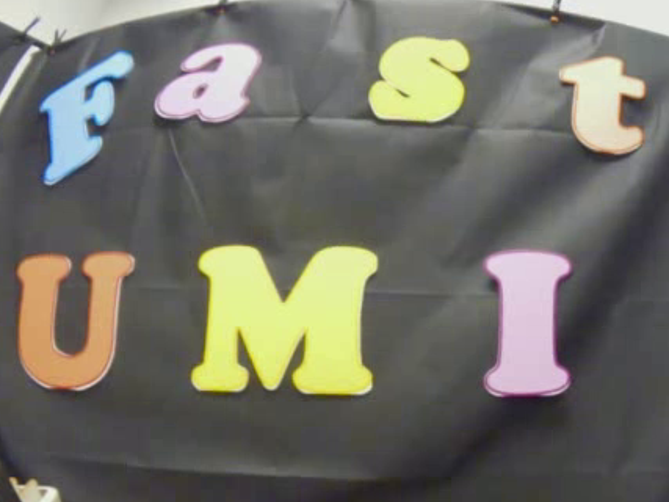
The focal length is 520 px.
dist the spot at 318,141 to the spot at 439,192? (Unit: centimetres)
Approximately 28.8 centimeters.
Camera distance of the spot at 502,356? (Unit: centimetres)
Approximately 87.3 centimeters.
How do the spot at 603,281 and the spot at 182,148 compare, which is closer to the camera?
The spot at 603,281.
camera to the spot at 318,141 distance pls
(Unit: centimetres)
Approximately 106.1 centimeters.
